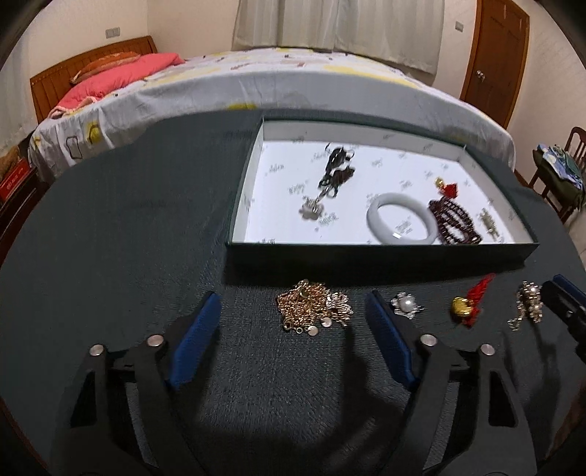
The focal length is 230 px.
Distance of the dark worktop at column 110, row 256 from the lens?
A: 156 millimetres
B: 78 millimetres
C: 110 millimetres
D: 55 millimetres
A
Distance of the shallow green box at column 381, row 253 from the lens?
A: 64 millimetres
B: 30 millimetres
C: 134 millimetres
C
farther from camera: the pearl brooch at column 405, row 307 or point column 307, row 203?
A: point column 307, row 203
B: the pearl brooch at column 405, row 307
A
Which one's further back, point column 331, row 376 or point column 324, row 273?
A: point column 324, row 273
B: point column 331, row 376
A
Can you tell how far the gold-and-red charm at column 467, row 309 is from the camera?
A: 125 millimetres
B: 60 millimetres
A
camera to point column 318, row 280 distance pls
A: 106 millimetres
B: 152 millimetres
B
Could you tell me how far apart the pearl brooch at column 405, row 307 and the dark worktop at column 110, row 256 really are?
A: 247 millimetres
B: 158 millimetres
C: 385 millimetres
A
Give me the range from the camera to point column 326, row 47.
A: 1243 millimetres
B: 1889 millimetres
A
